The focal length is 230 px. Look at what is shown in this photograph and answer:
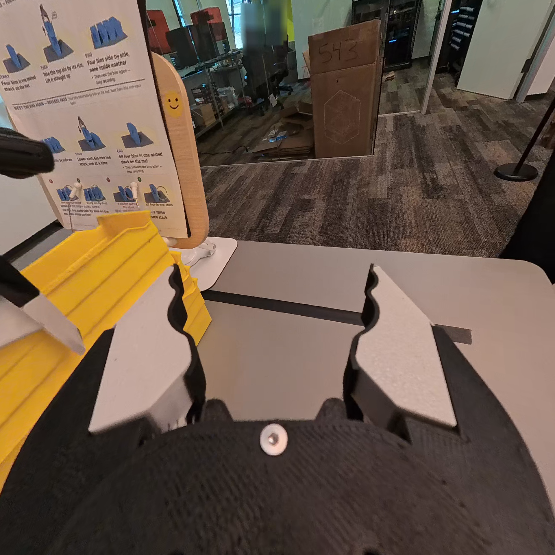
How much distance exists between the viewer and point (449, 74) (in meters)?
3.885

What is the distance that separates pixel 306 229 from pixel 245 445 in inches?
68.36

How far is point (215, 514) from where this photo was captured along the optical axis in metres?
0.041

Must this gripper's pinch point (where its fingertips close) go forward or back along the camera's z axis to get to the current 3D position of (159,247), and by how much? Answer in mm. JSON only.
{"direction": "forward", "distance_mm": 129}

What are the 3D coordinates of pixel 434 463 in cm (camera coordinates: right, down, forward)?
(3.4, 4.0, 5.0)

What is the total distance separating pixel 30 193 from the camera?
2.332 metres

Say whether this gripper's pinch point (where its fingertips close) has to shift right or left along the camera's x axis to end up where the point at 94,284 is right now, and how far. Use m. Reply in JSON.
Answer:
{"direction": "left", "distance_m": 0.174}

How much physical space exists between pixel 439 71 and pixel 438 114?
2178 mm

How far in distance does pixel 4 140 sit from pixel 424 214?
1908 mm

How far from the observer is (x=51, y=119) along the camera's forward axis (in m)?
0.338

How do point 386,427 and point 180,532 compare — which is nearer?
point 180,532

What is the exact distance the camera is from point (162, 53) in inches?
118.33

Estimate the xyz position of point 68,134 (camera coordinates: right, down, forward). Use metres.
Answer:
(-0.307, -0.210, 0.341)

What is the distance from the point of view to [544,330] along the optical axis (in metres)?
0.313

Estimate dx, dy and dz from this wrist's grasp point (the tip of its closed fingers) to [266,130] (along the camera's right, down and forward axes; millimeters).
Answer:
(-167, -2279, 3472)

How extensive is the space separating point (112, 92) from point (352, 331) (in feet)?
1.483

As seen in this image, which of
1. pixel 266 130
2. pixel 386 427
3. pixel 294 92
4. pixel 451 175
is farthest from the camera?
pixel 294 92

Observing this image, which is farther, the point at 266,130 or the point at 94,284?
the point at 266,130

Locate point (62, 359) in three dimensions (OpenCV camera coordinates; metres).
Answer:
(-0.187, 0.071, 0.203)

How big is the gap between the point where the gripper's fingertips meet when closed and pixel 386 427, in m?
0.109

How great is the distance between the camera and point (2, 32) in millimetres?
301

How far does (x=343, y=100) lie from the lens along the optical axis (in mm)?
2093

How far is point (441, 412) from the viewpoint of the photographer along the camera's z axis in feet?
0.192

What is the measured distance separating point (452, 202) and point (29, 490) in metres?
2.119

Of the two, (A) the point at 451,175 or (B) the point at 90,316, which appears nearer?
(B) the point at 90,316

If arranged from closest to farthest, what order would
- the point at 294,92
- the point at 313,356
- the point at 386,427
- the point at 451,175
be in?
the point at 386,427, the point at 313,356, the point at 451,175, the point at 294,92

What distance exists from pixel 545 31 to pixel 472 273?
391.0 centimetres
